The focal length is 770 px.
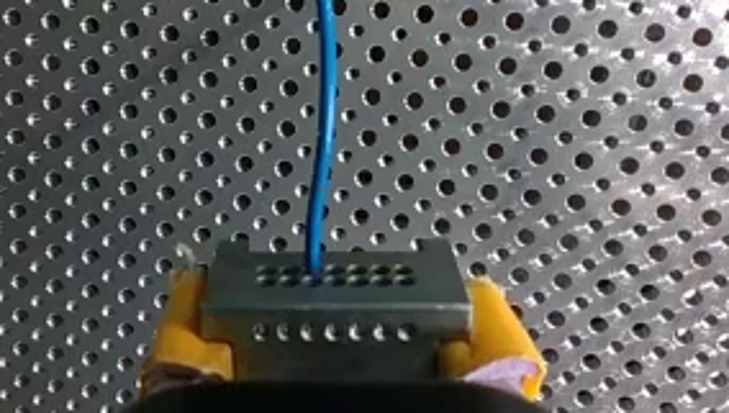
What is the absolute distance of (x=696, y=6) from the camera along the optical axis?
1.117 ft

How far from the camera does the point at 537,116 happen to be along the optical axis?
0.363 m

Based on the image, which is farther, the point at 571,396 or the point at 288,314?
the point at 571,396

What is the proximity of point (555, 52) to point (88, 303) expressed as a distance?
10.65 inches

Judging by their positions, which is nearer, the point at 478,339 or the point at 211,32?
the point at 478,339

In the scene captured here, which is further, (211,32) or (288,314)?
(211,32)

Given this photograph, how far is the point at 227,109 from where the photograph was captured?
0.373 meters

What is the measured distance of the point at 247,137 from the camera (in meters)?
0.376

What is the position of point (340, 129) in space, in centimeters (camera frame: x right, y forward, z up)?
(-1.2, 37.0, 3.7)

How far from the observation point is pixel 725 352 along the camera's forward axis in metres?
0.384

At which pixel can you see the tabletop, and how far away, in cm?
(609,116), 35.7 cm

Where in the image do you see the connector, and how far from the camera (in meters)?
(329, 303), 0.128 meters

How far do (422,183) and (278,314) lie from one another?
252mm

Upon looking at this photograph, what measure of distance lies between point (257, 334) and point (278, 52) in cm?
25.3

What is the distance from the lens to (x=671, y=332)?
38.3 centimetres

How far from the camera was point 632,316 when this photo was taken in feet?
1.257

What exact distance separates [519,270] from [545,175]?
0.050 metres

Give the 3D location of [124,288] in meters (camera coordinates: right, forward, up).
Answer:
(-0.128, 0.406, -0.044)

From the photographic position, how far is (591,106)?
35.6 centimetres
